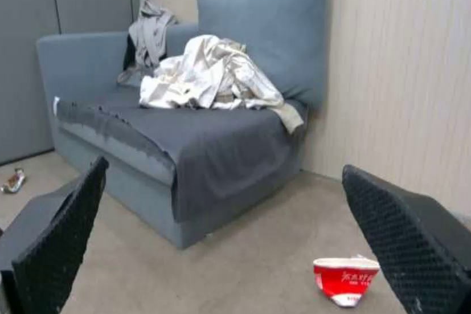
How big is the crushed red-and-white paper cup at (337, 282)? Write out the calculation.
Physical size ≈ 12.5 cm
Endpoints: (317, 284), (371, 280)
Apparent size = √((371 - 317)² + (284 - 280)²) = 54 px
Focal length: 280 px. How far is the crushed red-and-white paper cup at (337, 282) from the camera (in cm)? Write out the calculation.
Distance = focal length · physical size / apparent size = 280 · 12.5 / 54 = 64.8 cm
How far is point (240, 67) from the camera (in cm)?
110.3
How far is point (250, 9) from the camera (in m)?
1.181
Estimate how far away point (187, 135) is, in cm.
82.7
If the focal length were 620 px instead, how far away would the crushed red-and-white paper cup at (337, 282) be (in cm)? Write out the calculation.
Distance = focal length · physical size / apparent size = 620 · 12.5 / 54 = 143.5 cm
